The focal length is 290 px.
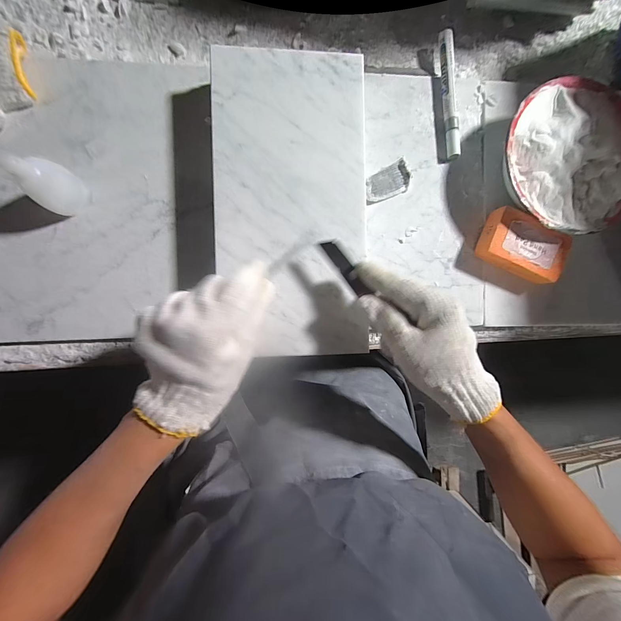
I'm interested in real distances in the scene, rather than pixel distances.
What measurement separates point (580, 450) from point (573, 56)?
1.344 metres

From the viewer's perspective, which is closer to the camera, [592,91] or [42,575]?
[42,575]

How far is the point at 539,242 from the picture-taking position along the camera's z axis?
0.338 meters

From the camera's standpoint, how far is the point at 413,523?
7.28 inches

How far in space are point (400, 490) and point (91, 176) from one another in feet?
1.404

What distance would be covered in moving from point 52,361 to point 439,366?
1.334 feet

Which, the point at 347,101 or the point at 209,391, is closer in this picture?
the point at 209,391

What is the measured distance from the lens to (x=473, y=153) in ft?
1.186

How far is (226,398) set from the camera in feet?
0.787

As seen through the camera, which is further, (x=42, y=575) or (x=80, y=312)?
(x=80, y=312)

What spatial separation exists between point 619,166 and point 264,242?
0.401 m

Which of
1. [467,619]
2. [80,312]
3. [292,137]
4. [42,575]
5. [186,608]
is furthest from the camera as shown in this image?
[80,312]

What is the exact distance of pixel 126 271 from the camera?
1.064ft

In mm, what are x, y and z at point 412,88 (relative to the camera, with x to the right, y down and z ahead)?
(124, -270, 355)

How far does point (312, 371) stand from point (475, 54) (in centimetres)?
47.6

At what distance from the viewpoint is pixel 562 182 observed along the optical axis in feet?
1.084

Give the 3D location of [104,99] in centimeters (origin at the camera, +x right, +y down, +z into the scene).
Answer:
(-22.8, -23.3, 32.3)

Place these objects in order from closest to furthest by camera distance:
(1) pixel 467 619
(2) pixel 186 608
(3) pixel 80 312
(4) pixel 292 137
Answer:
(1) pixel 467 619 < (2) pixel 186 608 < (4) pixel 292 137 < (3) pixel 80 312

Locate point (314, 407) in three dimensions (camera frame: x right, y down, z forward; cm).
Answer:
(0.5, 11.9, 35.7)

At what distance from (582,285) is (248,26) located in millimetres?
535

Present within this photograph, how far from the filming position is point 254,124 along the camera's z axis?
0.289 metres

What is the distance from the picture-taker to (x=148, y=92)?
325mm

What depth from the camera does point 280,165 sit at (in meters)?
0.292
